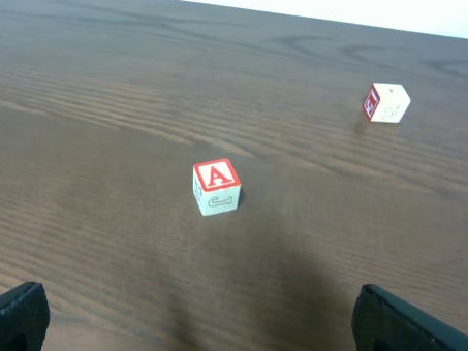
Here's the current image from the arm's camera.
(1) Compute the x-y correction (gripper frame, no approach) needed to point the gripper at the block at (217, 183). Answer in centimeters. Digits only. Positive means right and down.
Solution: [1.5, 3.9]
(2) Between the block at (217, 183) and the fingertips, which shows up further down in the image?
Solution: the fingertips
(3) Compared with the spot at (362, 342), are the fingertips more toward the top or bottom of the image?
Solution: top
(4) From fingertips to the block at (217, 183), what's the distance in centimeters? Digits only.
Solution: 16.2
